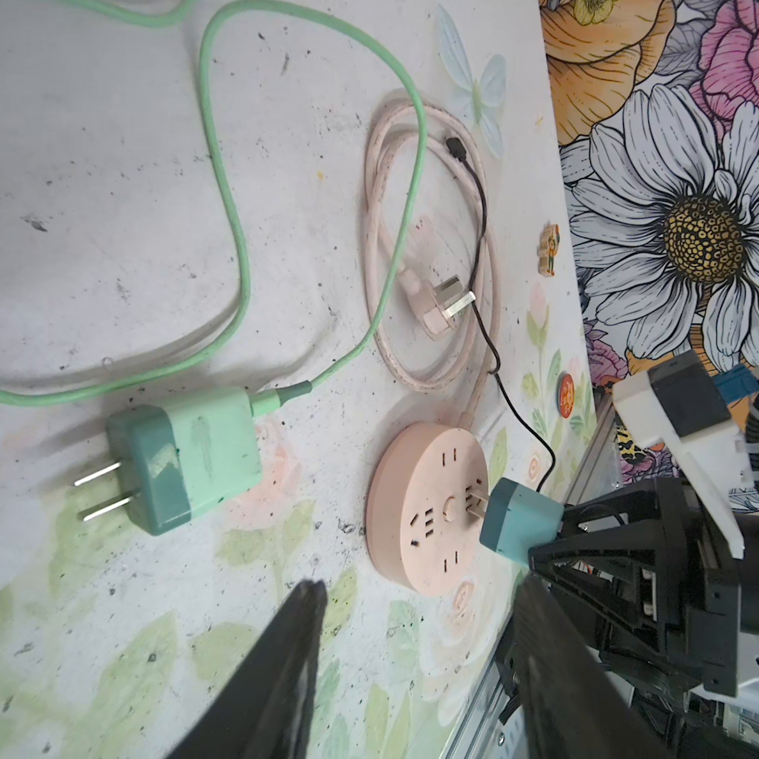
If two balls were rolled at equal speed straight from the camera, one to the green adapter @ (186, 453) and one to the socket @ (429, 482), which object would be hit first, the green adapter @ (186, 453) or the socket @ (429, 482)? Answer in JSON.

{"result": "the green adapter"}

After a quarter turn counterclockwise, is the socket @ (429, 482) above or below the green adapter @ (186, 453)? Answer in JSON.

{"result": "above"}

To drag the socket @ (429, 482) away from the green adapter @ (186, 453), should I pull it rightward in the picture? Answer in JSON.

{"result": "yes"}

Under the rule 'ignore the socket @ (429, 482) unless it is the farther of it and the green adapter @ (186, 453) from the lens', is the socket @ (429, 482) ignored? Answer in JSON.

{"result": "no"}

